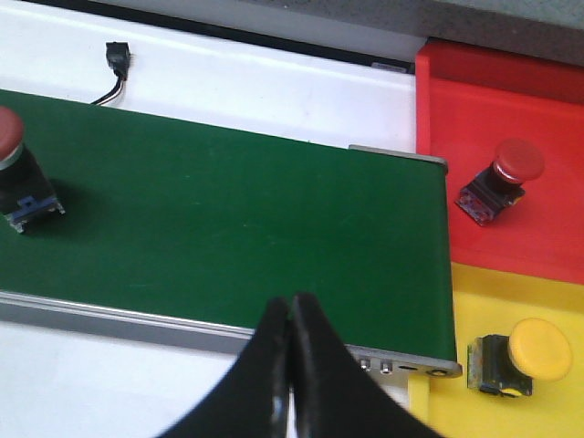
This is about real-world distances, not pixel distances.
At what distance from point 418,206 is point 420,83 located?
177mm

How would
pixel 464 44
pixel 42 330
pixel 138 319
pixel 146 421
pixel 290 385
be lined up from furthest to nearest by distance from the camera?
pixel 464 44, pixel 42 330, pixel 146 421, pixel 138 319, pixel 290 385

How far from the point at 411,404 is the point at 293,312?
237 millimetres

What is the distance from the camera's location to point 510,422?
32.4 centimetres

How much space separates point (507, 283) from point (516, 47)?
235mm

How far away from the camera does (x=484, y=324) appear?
0.358 m

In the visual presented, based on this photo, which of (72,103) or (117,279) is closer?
(117,279)

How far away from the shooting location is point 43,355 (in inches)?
12.36

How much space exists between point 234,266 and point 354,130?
0.219 metres

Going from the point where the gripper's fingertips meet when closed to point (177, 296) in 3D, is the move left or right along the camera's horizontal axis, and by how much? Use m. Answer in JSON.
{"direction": "left", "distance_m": 0.071}

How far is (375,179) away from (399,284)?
8.1cm

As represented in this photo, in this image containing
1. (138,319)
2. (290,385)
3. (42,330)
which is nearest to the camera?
(290,385)

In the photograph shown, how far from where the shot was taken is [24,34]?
46.1cm

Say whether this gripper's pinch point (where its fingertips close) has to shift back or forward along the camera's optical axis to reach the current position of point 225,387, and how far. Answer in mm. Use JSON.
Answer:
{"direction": "back", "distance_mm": 43}

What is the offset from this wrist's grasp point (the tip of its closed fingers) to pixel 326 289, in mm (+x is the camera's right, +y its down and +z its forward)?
(21, 20, 170)

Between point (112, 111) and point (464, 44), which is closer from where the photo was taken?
point (112, 111)

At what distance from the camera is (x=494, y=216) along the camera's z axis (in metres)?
0.384

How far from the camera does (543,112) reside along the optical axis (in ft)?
1.589

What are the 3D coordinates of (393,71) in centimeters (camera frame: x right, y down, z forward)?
(11.4, -15.0, 49.4)

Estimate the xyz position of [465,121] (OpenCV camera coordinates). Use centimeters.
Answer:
(18.2, -8.9, 46.6)

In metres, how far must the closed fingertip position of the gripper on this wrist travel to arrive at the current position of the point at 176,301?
0.173

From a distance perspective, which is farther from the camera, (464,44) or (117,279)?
(464,44)

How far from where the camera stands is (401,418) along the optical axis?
0.064 metres

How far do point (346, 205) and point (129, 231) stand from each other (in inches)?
5.81

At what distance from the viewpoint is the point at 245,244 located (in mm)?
296

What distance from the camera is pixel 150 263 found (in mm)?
283

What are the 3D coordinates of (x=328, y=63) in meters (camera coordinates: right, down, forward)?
(0.043, -0.157, 0.489)
